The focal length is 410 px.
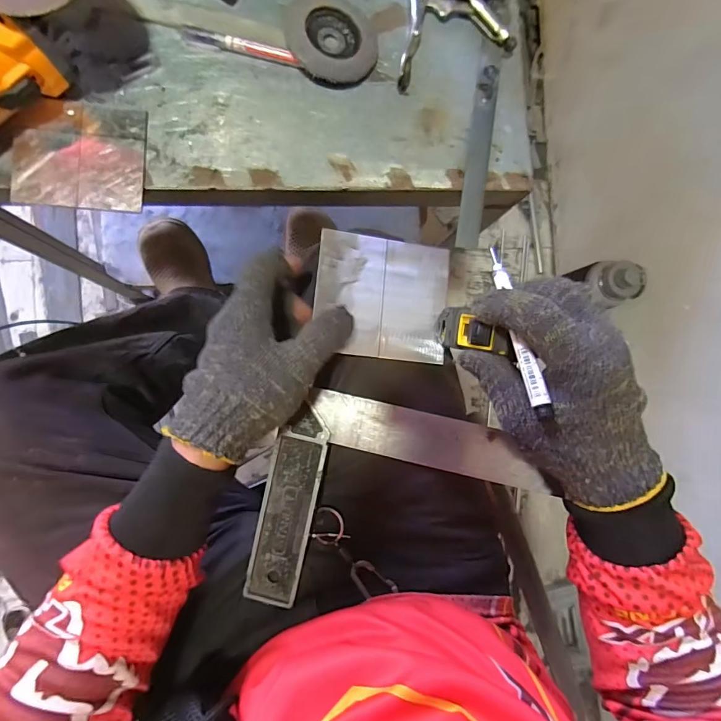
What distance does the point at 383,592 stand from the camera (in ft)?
1.166

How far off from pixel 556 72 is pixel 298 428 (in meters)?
1.102

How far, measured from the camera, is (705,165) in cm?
65.5

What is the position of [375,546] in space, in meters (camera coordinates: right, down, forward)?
(0.014, 0.169, 0.371)

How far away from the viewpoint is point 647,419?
2.557 feet

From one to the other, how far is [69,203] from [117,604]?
13.48 inches

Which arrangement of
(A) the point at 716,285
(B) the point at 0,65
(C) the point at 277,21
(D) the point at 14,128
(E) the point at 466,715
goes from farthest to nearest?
(A) the point at 716,285 → (C) the point at 277,21 → (D) the point at 14,128 → (B) the point at 0,65 → (E) the point at 466,715

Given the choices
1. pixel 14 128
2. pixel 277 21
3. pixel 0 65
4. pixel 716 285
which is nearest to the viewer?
pixel 0 65

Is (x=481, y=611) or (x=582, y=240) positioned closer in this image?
(x=481, y=611)

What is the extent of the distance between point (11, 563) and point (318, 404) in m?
0.274

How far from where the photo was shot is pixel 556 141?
3.301 ft

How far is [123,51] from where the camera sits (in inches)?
15.26

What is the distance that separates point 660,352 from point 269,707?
824mm

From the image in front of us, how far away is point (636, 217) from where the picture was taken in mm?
794

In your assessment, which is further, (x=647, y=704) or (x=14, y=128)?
(x=14, y=128)

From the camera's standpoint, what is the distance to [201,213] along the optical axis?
30.72 inches

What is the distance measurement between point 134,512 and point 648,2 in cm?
110.1

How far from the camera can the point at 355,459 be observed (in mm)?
368

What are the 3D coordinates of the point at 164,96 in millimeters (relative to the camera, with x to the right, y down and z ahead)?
(-190, -256, 396)

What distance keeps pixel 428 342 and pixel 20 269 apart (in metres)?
0.954

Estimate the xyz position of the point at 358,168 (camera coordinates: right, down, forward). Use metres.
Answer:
(-0.002, -0.197, 0.420)

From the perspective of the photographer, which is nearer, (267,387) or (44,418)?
(267,387)

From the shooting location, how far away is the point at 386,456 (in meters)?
0.350
